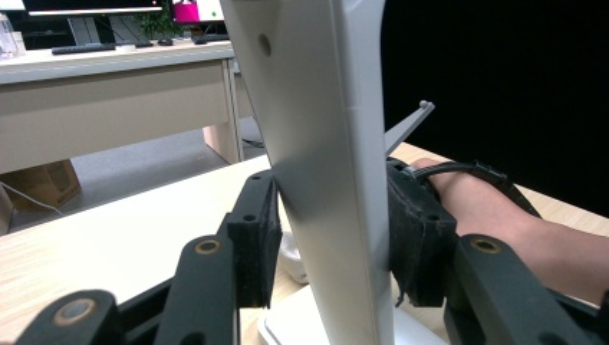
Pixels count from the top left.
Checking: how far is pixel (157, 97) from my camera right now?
153.4 centimeters
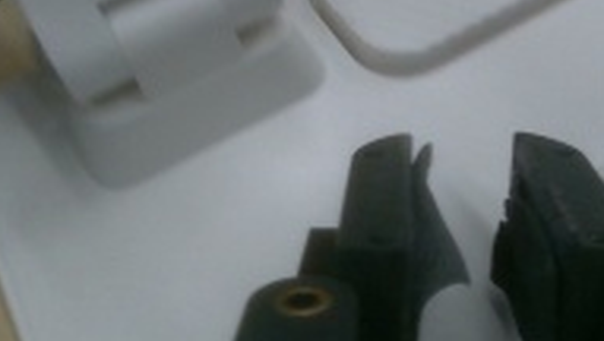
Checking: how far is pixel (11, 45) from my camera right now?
18.0 centimeters
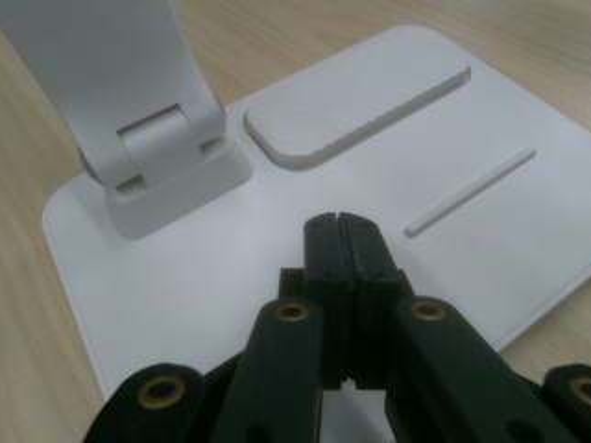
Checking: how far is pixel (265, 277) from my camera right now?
11.4 centimeters
